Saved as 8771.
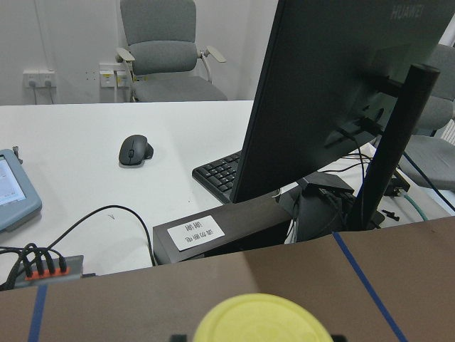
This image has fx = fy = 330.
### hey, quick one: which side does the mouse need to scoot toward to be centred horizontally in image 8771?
right

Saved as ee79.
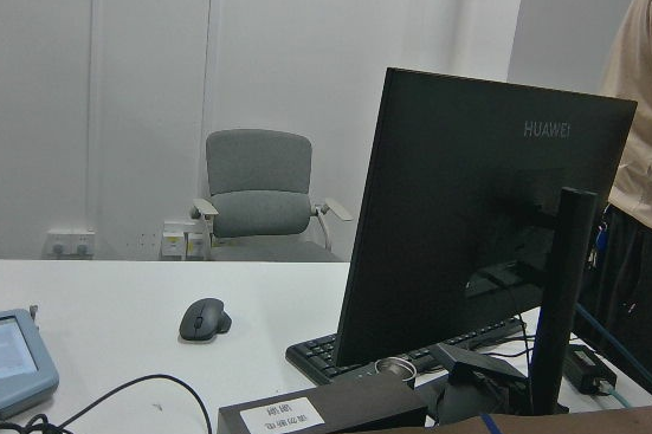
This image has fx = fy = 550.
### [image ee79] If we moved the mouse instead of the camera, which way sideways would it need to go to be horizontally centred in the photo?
right

